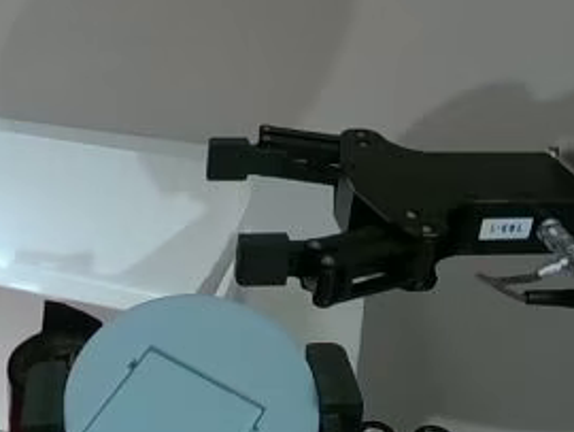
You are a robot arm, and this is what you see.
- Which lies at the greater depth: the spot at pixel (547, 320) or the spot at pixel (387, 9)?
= spot at pixel (547, 320)
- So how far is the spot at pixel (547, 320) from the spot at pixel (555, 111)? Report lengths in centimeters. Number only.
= 24.5
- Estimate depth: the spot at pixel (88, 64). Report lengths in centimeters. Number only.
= 90.2
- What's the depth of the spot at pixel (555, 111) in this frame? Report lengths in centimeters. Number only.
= 86.2
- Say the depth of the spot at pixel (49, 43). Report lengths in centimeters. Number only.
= 89.8
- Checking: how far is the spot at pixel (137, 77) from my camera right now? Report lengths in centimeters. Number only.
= 90.2
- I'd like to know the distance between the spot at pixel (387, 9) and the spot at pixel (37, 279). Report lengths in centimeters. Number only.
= 43.0
